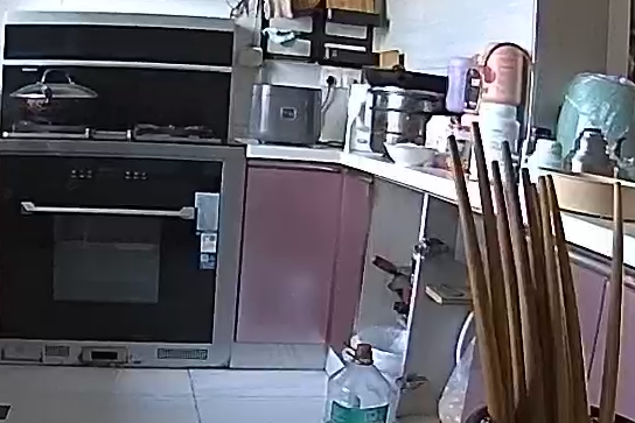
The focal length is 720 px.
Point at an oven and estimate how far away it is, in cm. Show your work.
Location: (109, 244)
Opposite edges: (105, 365), (112, 140)
Span in the image = √((112 - 105)² + (365 - 140)²) = 225 px
Real span ≈ 74.0 cm
Distance = focal length × real span / span in the image = 720 × 74.0 / 225 = 236.8 cm
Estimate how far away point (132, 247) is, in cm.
228.6
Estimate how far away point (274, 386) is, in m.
2.303
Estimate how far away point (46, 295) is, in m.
2.297
